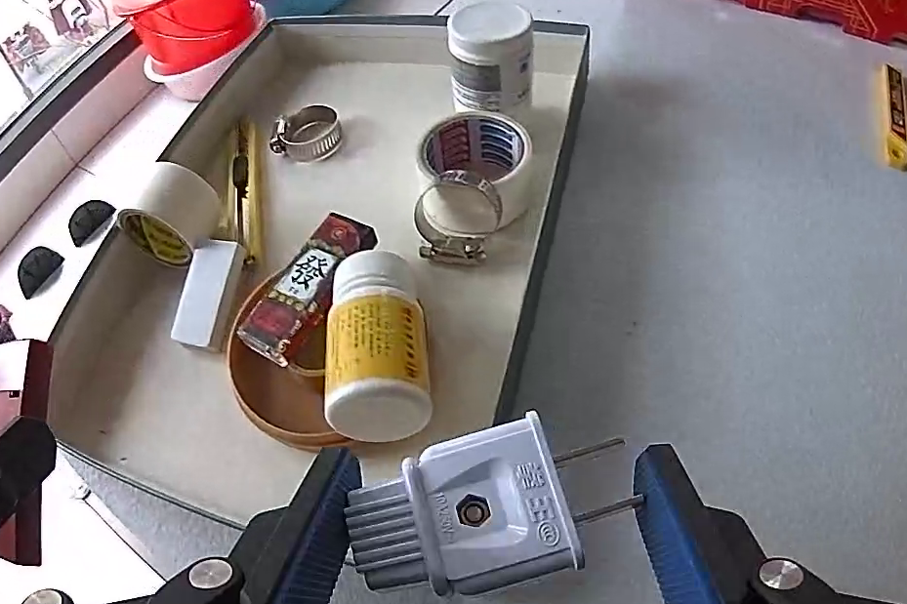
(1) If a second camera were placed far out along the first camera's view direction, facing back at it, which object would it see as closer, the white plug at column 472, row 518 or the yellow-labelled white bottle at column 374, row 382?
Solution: the yellow-labelled white bottle
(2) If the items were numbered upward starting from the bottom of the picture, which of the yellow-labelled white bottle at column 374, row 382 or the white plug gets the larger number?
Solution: the yellow-labelled white bottle
